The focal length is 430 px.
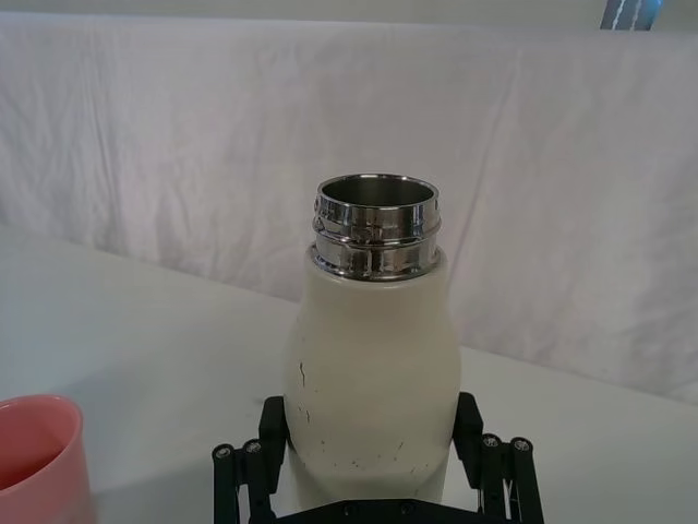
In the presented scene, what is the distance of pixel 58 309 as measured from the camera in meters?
0.481

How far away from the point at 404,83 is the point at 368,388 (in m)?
0.385

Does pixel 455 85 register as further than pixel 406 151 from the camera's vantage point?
No

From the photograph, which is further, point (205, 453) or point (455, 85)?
point (455, 85)

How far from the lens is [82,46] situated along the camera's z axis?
58.1cm

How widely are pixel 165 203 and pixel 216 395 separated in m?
0.363

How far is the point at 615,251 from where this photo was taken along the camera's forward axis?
0.426 metres

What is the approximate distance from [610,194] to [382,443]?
38.0 centimetres

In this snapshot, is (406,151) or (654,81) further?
(406,151)

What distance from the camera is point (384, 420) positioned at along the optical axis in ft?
0.462

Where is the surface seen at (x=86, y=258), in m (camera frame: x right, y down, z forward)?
(-0.376, -0.015, 0.603)

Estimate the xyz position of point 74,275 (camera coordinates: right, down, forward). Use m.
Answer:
(-0.362, 0.009, 0.555)

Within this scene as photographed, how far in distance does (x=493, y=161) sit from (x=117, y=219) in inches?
22.39

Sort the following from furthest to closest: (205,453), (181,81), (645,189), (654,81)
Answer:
(181,81) → (645,189) → (654,81) → (205,453)

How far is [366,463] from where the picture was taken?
0.146 m

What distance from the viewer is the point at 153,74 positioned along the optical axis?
21.88 inches

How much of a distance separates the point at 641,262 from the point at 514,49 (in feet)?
0.791

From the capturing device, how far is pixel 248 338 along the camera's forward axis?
44.9 centimetres

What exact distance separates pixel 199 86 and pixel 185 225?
19.5cm

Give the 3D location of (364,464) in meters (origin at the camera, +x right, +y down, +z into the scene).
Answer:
(0.004, 0.067, 0.147)

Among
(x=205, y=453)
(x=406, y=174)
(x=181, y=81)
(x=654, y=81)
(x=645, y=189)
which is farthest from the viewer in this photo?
(x=181, y=81)

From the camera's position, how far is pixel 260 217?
1.879 ft

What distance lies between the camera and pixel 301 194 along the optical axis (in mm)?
537
